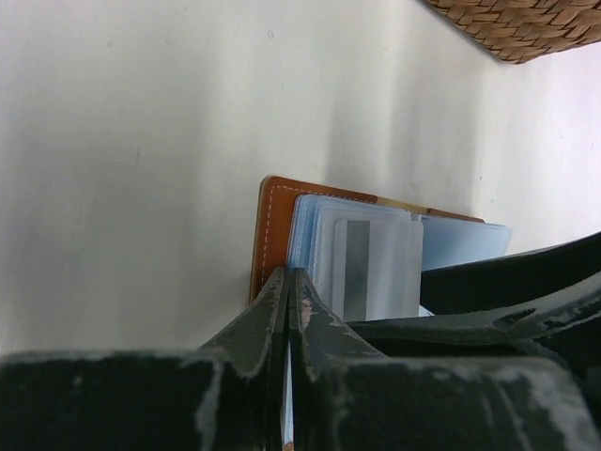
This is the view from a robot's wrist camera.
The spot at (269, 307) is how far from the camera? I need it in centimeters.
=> 10.3
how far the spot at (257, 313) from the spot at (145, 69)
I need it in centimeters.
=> 7.8
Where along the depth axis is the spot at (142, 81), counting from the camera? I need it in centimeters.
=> 11.7
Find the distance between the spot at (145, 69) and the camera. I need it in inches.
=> 4.6
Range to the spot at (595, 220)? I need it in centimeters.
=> 40.0
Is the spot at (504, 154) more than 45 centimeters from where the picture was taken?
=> No.
